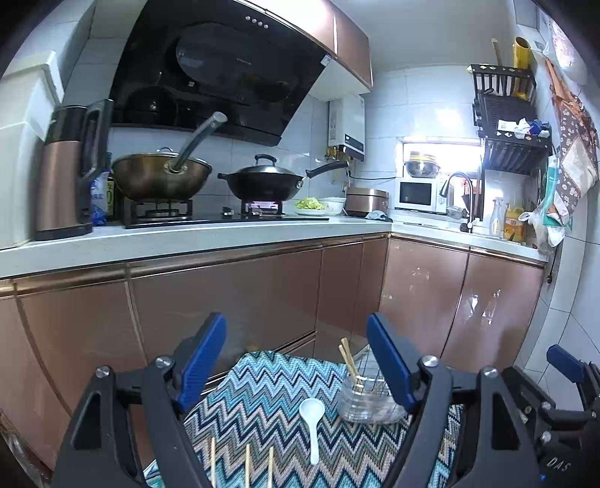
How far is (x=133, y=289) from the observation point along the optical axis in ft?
1.130

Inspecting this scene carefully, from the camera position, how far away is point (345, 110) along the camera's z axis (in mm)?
1399

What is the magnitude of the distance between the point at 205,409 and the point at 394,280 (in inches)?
43.59

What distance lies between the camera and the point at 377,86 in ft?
5.084

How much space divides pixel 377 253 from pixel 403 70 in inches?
65.83

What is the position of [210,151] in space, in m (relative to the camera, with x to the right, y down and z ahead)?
(-0.404, -0.476, 0.961)

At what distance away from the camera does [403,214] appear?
161.4 cm

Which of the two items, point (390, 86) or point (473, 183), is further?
point (390, 86)

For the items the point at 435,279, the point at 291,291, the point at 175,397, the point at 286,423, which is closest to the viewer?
the point at 175,397

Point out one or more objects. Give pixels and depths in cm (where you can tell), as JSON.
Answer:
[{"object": "counter", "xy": [188, 232], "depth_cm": 40.7}, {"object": "holder", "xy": [369, 402], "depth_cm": 33.6}, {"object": "white spoon", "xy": [313, 417], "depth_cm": 36.6}, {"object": "kettle", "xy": [64, 180]}]

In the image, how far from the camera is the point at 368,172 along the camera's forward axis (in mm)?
1755

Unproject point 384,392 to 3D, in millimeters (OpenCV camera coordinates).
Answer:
(157, 249, 334)

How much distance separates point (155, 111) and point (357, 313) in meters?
1.263

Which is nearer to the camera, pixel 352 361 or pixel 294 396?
pixel 352 361

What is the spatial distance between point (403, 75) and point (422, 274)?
5.485ft

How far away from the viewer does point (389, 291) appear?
120.8 cm

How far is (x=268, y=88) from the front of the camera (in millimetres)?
795

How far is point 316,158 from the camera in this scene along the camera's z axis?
1.493m
